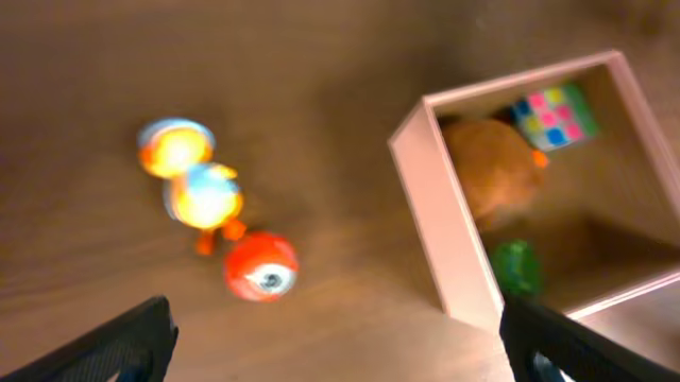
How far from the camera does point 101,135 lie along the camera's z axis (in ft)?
1.110

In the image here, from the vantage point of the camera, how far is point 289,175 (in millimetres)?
347

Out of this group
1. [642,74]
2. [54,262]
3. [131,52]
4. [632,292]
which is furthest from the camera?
[642,74]

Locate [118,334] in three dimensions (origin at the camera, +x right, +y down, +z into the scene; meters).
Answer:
(-0.047, 0.030, 0.072)

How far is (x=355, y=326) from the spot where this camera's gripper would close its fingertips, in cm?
24.7

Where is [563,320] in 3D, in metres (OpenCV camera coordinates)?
(0.048, 0.028, 0.074)

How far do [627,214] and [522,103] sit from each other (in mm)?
147

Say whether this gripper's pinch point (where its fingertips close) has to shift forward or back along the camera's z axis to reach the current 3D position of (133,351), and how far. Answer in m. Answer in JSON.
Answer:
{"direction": "back", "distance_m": 0.018}

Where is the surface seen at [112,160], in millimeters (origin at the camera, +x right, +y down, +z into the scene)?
(-223, -30, 334)

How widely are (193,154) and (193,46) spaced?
14.4cm

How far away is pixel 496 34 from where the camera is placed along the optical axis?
0.402 metres

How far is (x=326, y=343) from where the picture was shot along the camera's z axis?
0.318 metres

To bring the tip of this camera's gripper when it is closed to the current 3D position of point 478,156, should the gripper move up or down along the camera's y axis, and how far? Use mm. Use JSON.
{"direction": "up", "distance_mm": 62}

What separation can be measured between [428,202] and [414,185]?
1.04 inches

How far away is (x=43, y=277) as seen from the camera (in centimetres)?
30.8

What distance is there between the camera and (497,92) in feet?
0.963

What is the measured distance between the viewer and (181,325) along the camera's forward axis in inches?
12.18

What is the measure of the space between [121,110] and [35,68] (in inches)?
3.84

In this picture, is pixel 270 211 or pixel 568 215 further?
pixel 568 215

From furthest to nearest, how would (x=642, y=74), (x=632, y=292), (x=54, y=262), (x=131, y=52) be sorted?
(x=642, y=74)
(x=131, y=52)
(x=54, y=262)
(x=632, y=292)

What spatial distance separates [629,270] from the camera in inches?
11.84

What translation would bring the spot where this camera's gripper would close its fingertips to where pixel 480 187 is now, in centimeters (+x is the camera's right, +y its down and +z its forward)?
(11.5, -3.7, 18.5)

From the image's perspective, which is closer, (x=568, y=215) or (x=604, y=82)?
(x=604, y=82)

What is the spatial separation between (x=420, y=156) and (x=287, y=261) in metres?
0.144

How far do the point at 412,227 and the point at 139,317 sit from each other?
0.960ft

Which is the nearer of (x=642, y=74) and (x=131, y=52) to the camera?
(x=131, y=52)

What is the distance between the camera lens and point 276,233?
334mm
